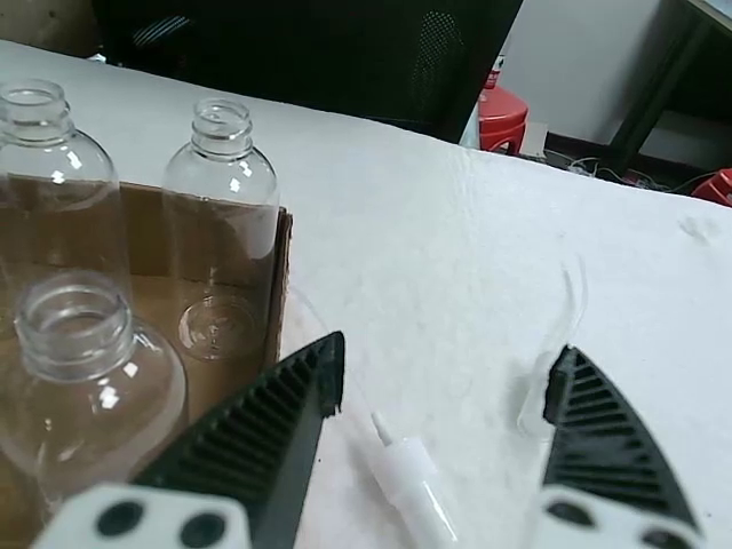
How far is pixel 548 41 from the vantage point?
166.9cm

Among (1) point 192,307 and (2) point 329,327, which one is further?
(2) point 329,327

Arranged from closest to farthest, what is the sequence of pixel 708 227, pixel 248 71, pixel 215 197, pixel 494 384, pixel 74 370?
pixel 74 370 → pixel 215 197 → pixel 494 384 → pixel 708 227 → pixel 248 71

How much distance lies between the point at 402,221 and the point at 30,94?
8.89 inches

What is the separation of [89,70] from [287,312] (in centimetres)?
27.8

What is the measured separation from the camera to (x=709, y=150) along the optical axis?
183.2cm

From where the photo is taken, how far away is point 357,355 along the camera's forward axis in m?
0.249

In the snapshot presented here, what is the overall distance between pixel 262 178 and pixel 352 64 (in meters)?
0.380

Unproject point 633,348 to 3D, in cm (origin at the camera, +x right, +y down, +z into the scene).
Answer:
(14.4, 4.1, 29.2)

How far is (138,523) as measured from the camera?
6.8 centimetres

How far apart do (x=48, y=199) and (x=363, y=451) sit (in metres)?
0.145

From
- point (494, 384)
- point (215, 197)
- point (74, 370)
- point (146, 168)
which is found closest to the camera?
point (74, 370)

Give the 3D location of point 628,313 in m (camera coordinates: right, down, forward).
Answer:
(0.152, 0.024, 0.313)

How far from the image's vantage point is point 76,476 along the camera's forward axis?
0.363 ft

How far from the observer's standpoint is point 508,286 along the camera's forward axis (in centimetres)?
30.9

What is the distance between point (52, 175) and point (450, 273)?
0.687ft

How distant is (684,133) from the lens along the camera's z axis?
70.87 inches

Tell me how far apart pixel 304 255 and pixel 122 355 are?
0.619ft

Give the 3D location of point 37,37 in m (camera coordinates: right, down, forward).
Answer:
(-0.739, -0.517, 1.116)

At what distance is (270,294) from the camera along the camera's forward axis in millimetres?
222

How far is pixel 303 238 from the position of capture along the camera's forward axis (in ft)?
0.996

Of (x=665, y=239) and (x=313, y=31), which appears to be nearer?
(x=665, y=239)

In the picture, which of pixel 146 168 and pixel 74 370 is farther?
pixel 146 168
